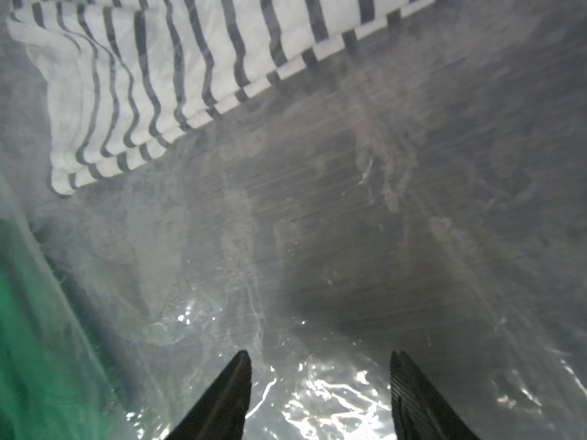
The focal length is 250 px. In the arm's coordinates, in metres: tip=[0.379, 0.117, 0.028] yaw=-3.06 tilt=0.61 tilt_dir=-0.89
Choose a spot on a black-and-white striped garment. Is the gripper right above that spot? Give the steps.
Black-and-white striped garment: pixel (177, 75)
Going straight down, the gripper lands at: (340, 347)
Offset right in the image: about -0.087 m
Offset up in the image: about 0.124 m
Image right, in the arm's axes = (cos(yaw), sin(yaw)) = (cos(-3.06), sin(-3.06)) = (-0.997, -0.082)
Image up, in the arm's axes = (-sin(yaw), cos(yaw)) = (0.082, -0.997)
Move = offset right * image right + offset up * image up = -0.087 * (-0.997, -0.082) + 0.124 * (0.082, -0.997) = (0.097, -0.116) m
New position = tip + move = (0.379, 0.117) + (0.097, -0.116) = (0.476, 0.001) m
Distance to move = sqrt(0.097^2 + (-0.116)^2) = 0.151 m
Lined up (within 0.02 m)? 0.151 >= 0.02, so no
